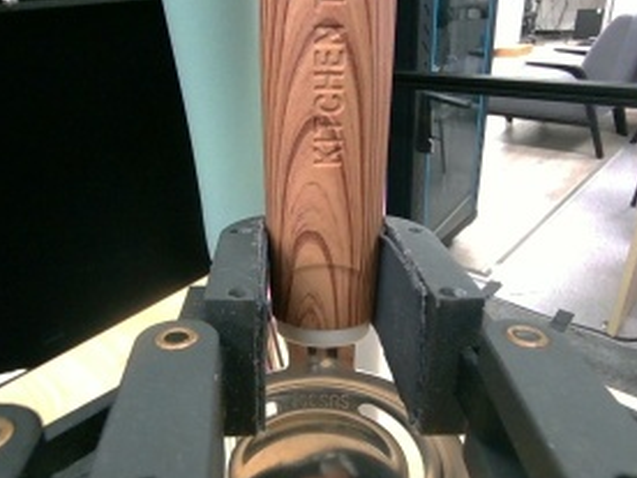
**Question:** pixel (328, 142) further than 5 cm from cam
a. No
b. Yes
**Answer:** b

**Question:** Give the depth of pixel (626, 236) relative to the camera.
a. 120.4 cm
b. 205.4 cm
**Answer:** b

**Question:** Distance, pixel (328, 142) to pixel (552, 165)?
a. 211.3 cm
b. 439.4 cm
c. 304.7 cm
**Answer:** c

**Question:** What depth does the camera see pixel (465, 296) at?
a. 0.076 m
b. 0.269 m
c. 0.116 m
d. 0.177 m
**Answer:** a

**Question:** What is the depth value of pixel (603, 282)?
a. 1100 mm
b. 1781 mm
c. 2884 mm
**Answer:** b

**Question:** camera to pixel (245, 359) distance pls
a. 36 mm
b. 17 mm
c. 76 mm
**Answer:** c

